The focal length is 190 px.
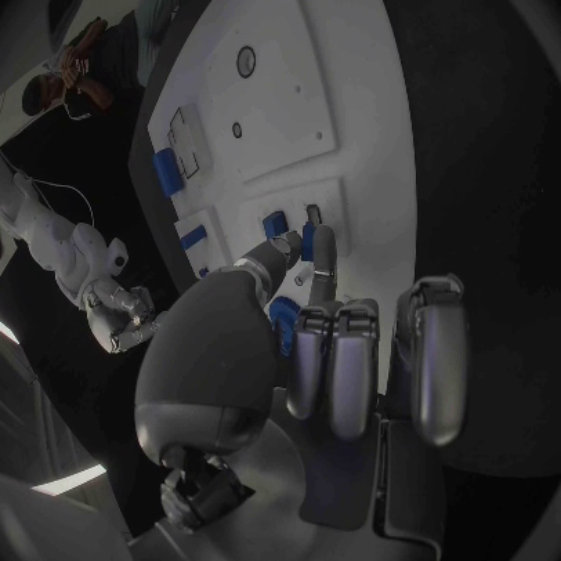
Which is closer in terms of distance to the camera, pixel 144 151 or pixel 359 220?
pixel 359 220

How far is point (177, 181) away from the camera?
24.5 centimetres

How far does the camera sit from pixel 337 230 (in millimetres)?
135

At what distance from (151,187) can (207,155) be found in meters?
0.302

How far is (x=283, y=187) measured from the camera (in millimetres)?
156

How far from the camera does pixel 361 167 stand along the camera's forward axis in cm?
11.1

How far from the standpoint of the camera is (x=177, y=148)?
0.207 m

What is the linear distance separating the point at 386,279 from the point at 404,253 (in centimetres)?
2.4

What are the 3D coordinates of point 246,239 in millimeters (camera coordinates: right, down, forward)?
(-40, -39, 218)

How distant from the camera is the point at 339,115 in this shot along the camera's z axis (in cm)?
10.2

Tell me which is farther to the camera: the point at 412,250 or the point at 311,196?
the point at 311,196

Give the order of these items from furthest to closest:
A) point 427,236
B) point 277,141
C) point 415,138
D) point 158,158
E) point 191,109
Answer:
point 158,158, point 191,109, point 277,141, point 427,236, point 415,138

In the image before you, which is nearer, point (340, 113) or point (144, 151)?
point (340, 113)

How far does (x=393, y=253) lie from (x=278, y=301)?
0.470 feet

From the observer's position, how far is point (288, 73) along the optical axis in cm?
9.9

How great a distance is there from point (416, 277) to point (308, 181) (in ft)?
0.339

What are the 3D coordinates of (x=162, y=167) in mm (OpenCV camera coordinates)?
(-173, -132, 225)

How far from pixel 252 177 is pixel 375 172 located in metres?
0.106

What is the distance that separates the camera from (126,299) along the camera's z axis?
0.222 m

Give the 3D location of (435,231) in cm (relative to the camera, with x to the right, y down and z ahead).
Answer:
(10.6, -2.7, 10.0)

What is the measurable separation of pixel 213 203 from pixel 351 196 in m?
0.180

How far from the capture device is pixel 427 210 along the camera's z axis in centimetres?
9.9

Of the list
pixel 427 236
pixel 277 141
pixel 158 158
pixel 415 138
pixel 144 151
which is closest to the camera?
pixel 415 138
